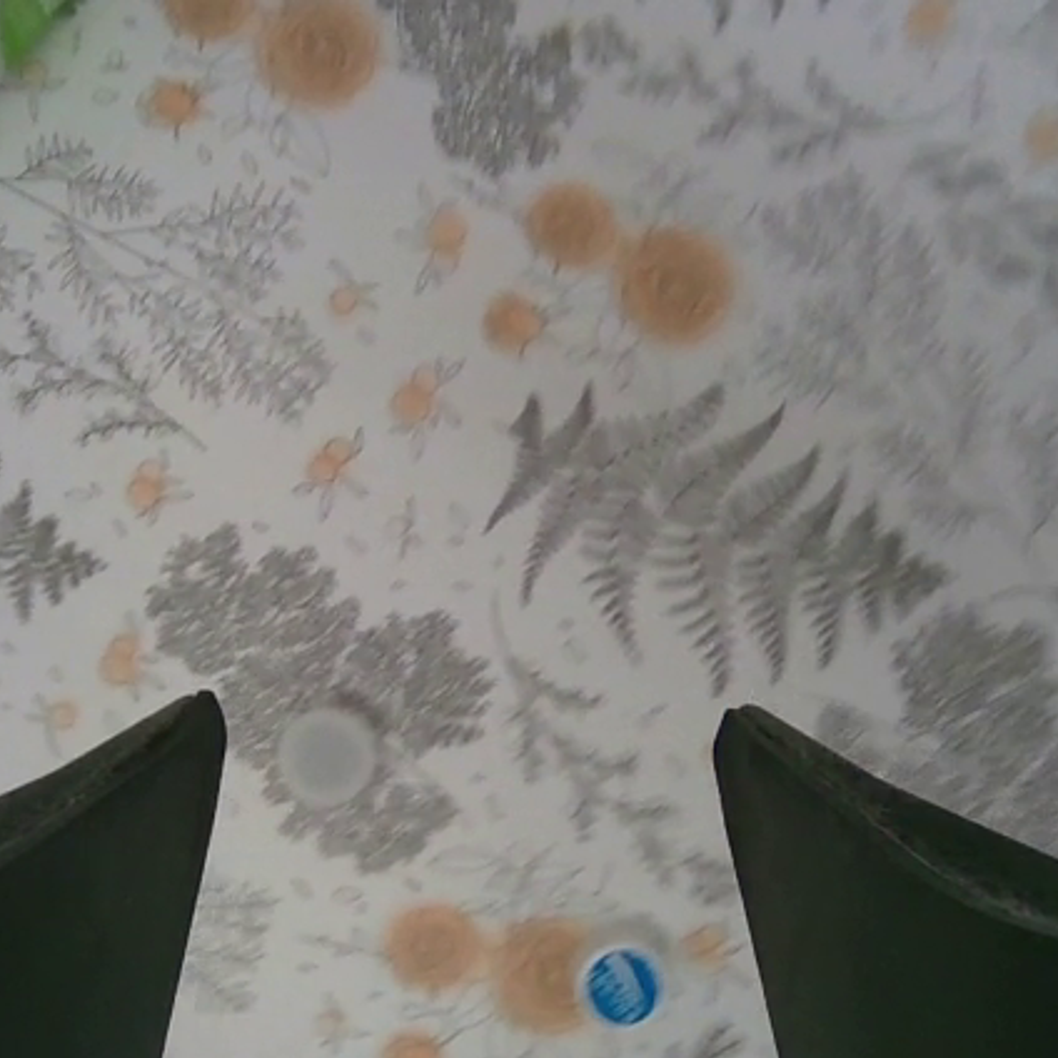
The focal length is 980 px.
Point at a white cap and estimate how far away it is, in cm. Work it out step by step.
Pixel: (328, 754)
Endpoints: (278, 758), (378, 758)
Apparent size = 378 - 278 = 100 px
True size: about 3.4 cm
Distance = focal length * true size / apparent size = 980 * 3.4 / 100 = 33.3 cm
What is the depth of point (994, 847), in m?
0.091
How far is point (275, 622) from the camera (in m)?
0.331
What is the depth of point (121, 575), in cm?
33.1
